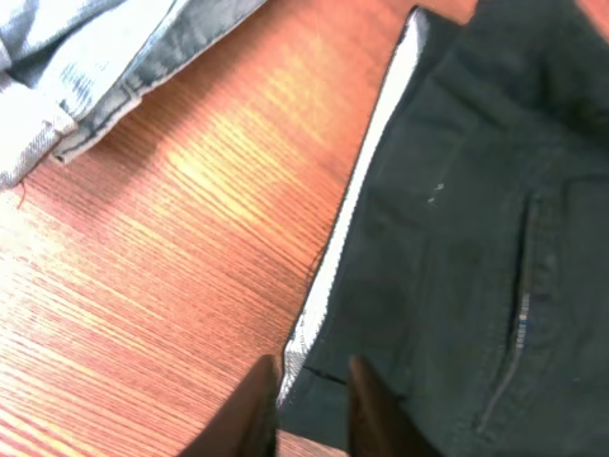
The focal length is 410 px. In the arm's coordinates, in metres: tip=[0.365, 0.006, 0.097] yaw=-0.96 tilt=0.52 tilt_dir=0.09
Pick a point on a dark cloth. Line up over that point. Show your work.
Dark cloth: at (525, 305)
Where the gripper would land: (253, 294)
Error right in the picture ≈ 0.140 m
Error up in the picture ≈ -0.006 m
Picture right, in the arm's axes = (cos(yaw), sin(yaw)) = (cos(-0.96), sin(-0.96)) = (0.574, -0.819)
Picture up, in the arm's axes = (-sin(yaw), cos(yaw)) = (0.819, 0.574)
Move = error right × picture right + error up × picture up = 0.140 × (0.574, -0.819) + (-0.006) × (0.819, 0.574) = (0.075, -0.118) m
New position = tip + move = (0.365, 0.006) + (0.075, -0.118) = (0.440, -0.112) m
Length of the move = √(0.075² + (-0.118)²) = 0.140 m
Lined up before the move (within 0.02 m)? 0.140 ≥ 0.02, so no
